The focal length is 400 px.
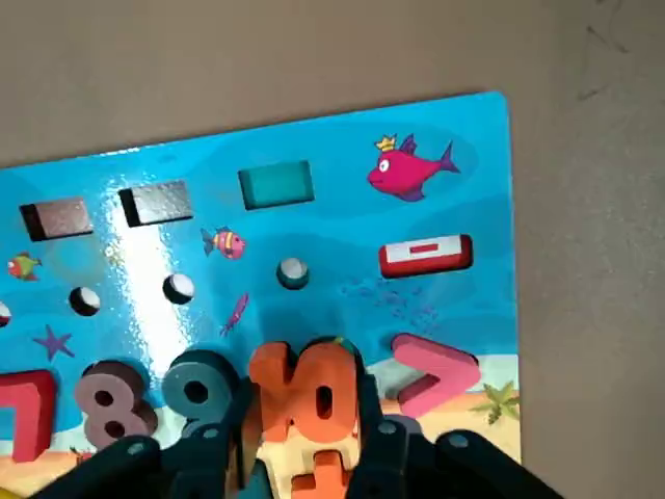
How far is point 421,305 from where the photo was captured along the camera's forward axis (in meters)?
0.154

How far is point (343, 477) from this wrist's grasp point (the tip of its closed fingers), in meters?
0.048

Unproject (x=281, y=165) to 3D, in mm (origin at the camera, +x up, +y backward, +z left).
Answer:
(31, -144, 19)

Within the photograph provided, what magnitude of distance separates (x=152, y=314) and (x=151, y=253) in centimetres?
2.5

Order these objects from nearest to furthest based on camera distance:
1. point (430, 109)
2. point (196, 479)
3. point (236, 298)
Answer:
point (196, 479) → point (430, 109) → point (236, 298)

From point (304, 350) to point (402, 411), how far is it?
0.049 m

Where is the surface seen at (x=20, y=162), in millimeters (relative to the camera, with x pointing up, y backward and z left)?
(34, -151, 119)

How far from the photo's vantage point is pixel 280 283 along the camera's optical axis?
0.155 metres

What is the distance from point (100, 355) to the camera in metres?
0.166

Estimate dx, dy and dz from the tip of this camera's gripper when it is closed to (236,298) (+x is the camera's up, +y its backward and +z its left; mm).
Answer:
(36, -1, 29)

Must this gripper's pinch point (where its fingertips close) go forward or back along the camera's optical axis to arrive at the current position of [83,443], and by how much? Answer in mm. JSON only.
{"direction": "forward", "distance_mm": 23}

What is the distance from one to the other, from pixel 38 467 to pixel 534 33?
0.269m

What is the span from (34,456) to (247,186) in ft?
0.498

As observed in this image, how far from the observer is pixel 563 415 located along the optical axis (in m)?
0.169

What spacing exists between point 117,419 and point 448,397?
135mm

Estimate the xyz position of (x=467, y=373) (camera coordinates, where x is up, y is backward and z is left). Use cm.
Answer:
(-4.7, -15.4, -5.1)

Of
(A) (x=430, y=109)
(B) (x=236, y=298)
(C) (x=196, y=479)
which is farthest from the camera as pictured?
(B) (x=236, y=298)

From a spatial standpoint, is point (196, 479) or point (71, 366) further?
point (71, 366)

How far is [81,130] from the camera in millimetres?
147

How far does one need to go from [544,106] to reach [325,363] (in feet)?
0.385

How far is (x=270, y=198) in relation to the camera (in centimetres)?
14.8

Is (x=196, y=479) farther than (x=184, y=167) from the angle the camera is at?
No

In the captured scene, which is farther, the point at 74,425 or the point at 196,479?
the point at 74,425

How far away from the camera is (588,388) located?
0.543ft

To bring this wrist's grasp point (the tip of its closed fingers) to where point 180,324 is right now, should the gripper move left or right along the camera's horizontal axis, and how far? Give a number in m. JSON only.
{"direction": "left", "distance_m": 0.053}

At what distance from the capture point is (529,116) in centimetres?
13.8

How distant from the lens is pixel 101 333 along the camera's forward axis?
0.163 metres
